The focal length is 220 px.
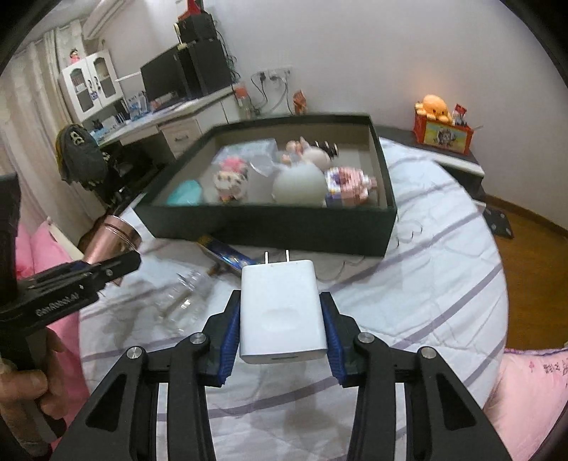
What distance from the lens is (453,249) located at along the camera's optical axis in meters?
0.165

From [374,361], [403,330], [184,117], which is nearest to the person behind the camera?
[374,361]

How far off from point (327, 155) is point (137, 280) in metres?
0.272

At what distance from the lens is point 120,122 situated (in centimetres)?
163.3

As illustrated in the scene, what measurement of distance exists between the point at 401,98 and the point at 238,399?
143.4cm

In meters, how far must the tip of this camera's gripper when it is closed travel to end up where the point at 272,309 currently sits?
0.032

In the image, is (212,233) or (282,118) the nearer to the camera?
(212,233)

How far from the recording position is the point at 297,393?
12.1cm

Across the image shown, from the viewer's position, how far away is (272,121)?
32.8 cm

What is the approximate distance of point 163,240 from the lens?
0.250 metres

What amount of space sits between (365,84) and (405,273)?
4.206ft

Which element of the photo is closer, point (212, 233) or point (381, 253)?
point (381, 253)

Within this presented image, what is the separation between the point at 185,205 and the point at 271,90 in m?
1.368

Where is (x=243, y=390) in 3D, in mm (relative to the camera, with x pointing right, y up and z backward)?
(-26, -104, -128)

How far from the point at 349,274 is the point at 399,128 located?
1.312 metres

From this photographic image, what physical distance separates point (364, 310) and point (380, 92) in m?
1.321

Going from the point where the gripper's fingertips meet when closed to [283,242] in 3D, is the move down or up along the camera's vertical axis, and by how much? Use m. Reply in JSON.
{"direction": "up", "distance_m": 0.038}

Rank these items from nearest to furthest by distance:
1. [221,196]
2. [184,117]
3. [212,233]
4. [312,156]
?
[212,233], [312,156], [221,196], [184,117]

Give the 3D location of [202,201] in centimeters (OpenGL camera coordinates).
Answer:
(-8.9, 4.9, -24.0)

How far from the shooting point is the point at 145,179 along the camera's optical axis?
1778 mm

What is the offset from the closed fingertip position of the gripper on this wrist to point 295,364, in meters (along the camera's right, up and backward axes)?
(0.009, -0.048, -0.007)

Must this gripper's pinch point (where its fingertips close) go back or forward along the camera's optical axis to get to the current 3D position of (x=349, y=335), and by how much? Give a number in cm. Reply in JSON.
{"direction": "back", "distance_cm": 5.0}

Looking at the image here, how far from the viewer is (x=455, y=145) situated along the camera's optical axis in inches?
31.19

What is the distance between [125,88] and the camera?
4.606ft

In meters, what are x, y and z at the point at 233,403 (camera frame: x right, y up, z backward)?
(-0.033, -0.113, -0.122)

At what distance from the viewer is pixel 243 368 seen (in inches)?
5.49
